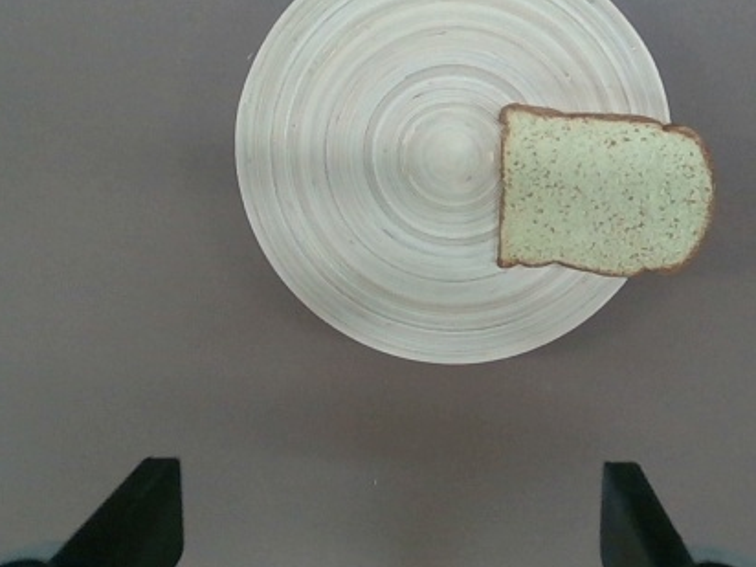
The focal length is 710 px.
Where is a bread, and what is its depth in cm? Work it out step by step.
Location: (604, 193)
Edges: (501, 185), (713, 203)
Size in the image = sqrt((713 - 501)**2 + (203 - 185)**2) = 213 px
Actual size ~ 14.0 cm
Distance from the camera = focal length * actual size / size in the image = 710 * 14.0 / 213 = 46.7 cm
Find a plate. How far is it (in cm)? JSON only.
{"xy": [384, 77], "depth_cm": 49.7}
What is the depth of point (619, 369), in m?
0.562
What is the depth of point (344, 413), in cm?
58.0
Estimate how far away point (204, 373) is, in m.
0.574
